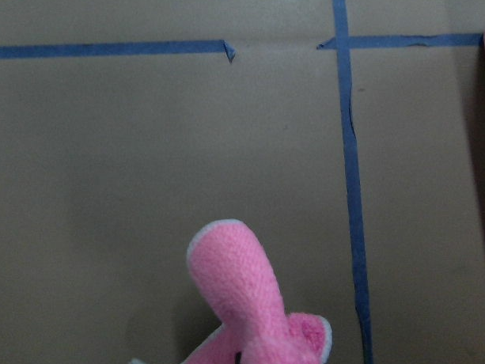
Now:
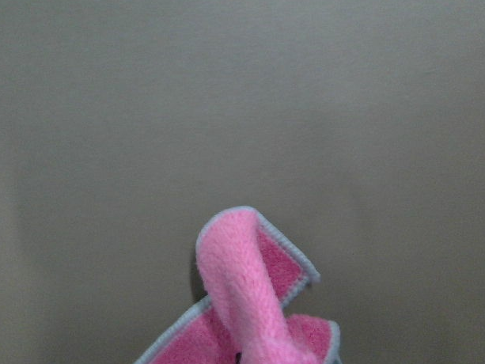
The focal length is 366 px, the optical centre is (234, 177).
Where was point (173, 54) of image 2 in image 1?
[107, 101]
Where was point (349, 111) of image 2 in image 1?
[230, 142]
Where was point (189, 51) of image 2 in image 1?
[118, 99]
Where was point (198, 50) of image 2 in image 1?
[124, 98]
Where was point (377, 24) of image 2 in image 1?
[250, 83]
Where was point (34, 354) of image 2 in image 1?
out of view
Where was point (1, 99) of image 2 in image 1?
out of view
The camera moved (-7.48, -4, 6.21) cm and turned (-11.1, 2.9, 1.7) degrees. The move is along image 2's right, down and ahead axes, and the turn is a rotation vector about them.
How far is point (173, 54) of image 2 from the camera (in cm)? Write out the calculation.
Same point in image 1: (107, 101)
Lens distortion: small
With the camera's turn undone = (107, 101) rotated by (11.1, -2.9, -1.7) degrees = (74, 25)
Shift in x = 74 - 173 = -99 px
Pixels from centre = 74 - 234 = -160 px
Depth = (focal length × move right - pixels from centre × move ahead) / shift = (366 × (-7.48) - (-160) × 6.21) / (-99) = (-2737.68 - (-993.6)) / (-99) = -1744.08 / (-99) = 17.6 cm
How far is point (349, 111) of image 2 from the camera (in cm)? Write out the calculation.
Same point in image 1: (230, 142)
Lens distortion: small
With the camera's turn undone = (230, 142) rotated by (11.1, -2.9, -1.7) degrees = (209, 68)
Shift in x = 209 - 349 = -140 px
Pixels from centre = 209 - 234 = -25 px
Depth = (focal length × move right - pixels from centre × move ahead) / shift = (366 × (-7.48) - (-25) × 6.21) / (-140) = (-2737.68 - (-155.25)) / (-140) = -2582.43 / (-140) = 18.4 cm
